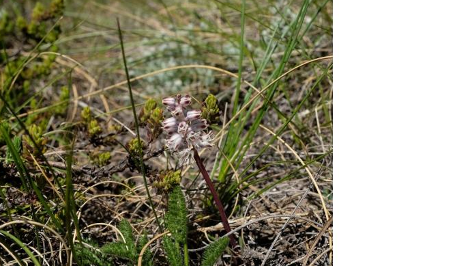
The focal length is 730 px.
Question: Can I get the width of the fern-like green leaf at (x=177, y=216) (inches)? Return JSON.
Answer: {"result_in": 0.6}

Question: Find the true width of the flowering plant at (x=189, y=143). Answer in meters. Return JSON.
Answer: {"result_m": 0.028}

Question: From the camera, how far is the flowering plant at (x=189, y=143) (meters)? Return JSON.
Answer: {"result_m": 0.451}

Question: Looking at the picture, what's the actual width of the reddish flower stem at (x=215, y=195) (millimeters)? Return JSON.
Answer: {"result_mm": 4}

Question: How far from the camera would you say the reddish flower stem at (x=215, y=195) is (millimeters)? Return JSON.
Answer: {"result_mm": 482}

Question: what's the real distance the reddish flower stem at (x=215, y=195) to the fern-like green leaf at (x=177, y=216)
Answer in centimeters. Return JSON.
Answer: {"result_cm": 3.0}

